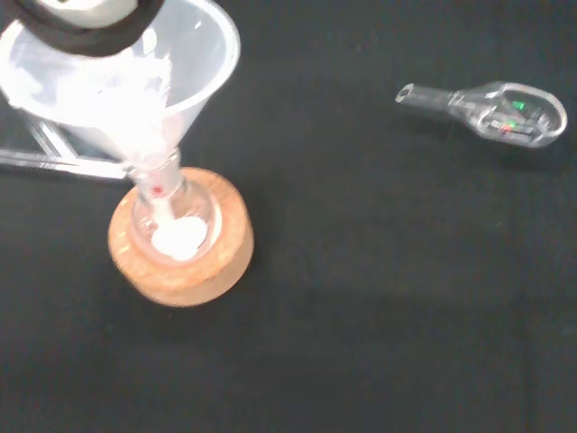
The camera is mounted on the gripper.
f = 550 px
Say the depth of the surface at (407, 25). Measure in m.
0.418 meters
Tell me how far into the scene the surface at (329, 350) sits, measured from the camera. Measure in m.
0.308 meters
0.54 meters: is the surface at (395, 290) farther than that from the camera? Write 1 for yes and 0 for no.
0
